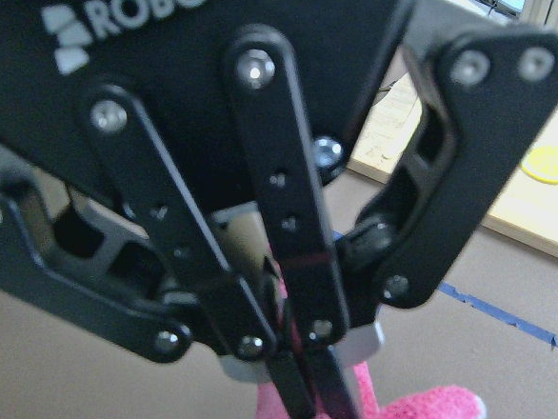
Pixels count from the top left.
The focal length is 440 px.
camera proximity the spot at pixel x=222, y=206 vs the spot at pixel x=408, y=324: spot at pixel x=222, y=206
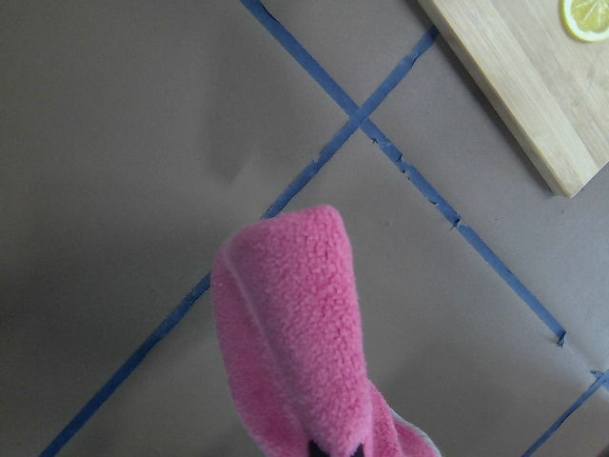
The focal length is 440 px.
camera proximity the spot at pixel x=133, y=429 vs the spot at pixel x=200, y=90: spot at pixel x=200, y=90
